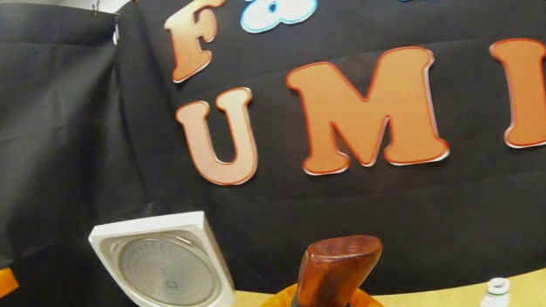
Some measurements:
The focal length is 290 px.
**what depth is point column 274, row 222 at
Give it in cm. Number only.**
81.2

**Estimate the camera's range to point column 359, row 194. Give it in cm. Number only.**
67.3

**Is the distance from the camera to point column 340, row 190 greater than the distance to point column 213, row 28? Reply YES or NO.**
NO

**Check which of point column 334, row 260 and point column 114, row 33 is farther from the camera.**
point column 114, row 33

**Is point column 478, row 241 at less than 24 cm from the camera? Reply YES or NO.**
NO

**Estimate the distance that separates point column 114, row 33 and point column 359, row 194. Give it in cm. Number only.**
125.8

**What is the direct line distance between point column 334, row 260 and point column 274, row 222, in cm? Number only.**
75.2

